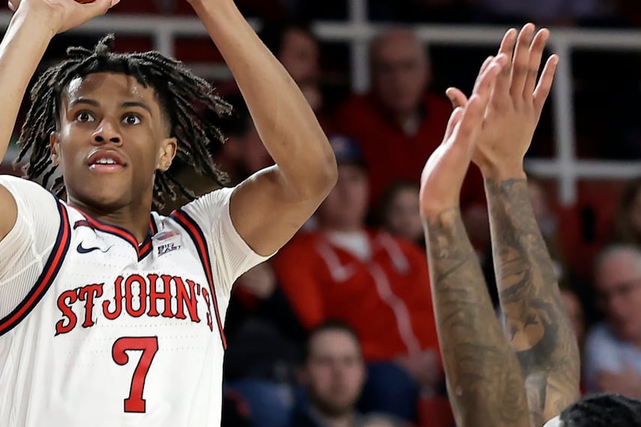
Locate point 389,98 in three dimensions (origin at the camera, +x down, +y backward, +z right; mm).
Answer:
(-506, -16009, 301)

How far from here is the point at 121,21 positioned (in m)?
15.9

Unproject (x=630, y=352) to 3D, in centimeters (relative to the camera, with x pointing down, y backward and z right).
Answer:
(55, -1446, 123)

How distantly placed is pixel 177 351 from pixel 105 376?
6.9 inches

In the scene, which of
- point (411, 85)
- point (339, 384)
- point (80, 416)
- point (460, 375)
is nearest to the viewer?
point (460, 375)

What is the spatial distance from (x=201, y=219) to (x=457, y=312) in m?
1.91

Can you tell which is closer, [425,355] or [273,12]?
[425,355]

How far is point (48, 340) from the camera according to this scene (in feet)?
23.1

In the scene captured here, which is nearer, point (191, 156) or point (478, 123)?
point (478, 123)

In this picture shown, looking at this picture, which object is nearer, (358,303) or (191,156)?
(191,156)

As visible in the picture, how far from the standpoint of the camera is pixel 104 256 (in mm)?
7204

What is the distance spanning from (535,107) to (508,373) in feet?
3.89

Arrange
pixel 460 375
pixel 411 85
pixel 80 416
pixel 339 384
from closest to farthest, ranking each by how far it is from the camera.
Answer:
pixel 460 375 → pixel 80 416 → pixel 339 384 → pixel 411 85

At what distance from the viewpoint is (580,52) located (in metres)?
18.9

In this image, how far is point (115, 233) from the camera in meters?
7.31

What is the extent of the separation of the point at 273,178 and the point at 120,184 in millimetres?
350

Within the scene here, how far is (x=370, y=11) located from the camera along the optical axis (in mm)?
18149

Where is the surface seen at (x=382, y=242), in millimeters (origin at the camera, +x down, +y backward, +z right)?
(121, -14984, 254)

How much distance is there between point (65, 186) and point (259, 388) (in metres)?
5.56

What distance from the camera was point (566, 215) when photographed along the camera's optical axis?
16.4m

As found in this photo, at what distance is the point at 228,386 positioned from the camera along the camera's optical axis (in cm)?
1328

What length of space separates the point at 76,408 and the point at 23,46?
70cm

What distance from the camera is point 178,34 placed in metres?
16.5
